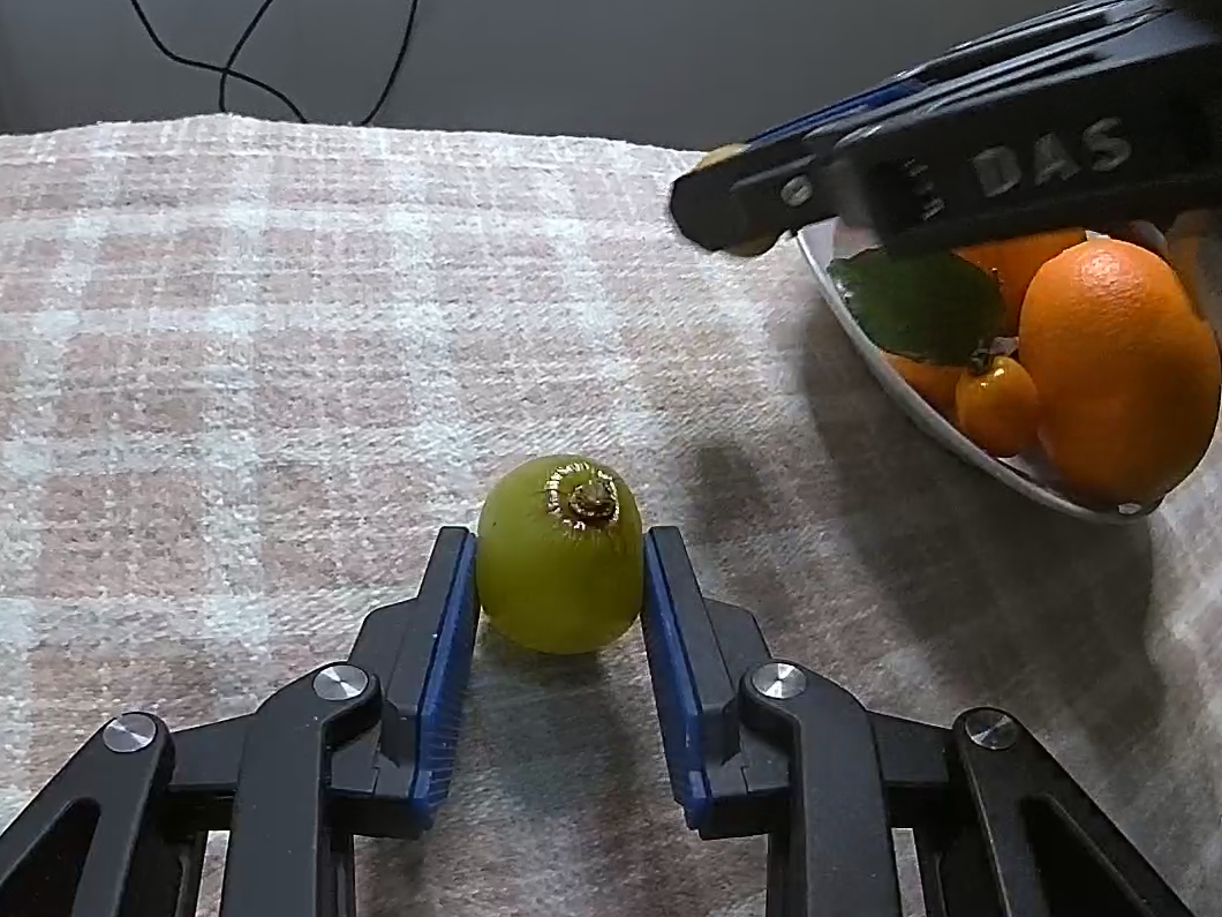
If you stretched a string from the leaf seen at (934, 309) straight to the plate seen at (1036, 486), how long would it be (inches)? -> 2.1
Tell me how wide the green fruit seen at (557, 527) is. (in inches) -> 1.1
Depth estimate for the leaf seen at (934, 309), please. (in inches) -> 6.6
